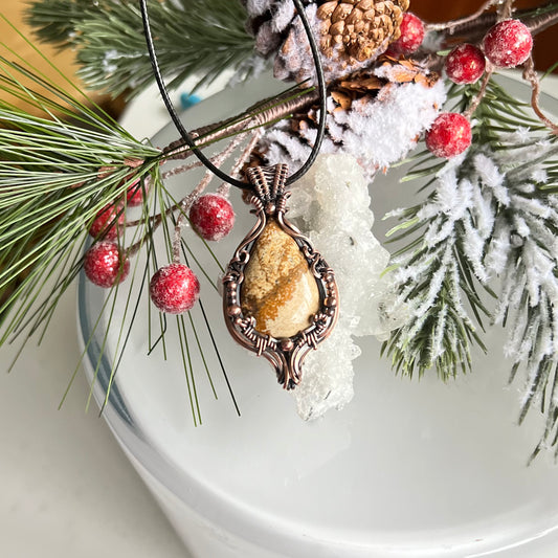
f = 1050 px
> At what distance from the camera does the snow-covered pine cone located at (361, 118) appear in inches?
From where the picture was taken, the snow-covered pine cone located at (361, 118) is about 11.4 in away.
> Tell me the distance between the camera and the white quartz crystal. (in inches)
The white quartz crystal is at a depth of 11.5 in.
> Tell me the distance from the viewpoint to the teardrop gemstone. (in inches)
Along the camera's viewing axis, the teardrop gemstone is 10.9 in out.
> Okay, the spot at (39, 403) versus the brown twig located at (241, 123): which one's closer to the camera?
Checking the spot at (39, 403) against the brown twig located at (241, 123), the one with less depth is the brown twig located at (241, 123).
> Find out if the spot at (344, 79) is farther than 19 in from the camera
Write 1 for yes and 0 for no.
0
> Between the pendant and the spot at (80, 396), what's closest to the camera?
Measured from the camera, the closer of the pendant and the spot at (80, 396) is the pendant.
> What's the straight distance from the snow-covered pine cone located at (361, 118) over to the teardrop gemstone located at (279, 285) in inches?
The snow-covered pine cone located at (361, 118) and the teardrop gemstone located at (279, 285) are 2.1 in apart.
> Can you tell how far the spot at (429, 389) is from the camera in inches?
The picture puts the spot at (429, 389) at a depth of 12.3 in.
